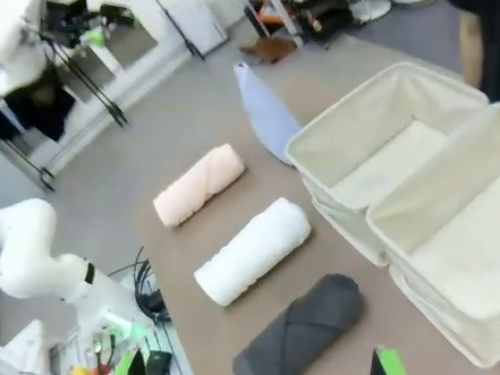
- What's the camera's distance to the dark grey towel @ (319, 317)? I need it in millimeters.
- 536mm.
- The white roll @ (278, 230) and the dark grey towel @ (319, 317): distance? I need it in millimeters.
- 185mm.
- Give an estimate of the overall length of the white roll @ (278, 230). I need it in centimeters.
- 21.0cm.
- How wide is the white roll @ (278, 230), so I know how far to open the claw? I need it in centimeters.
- 8.0cm.
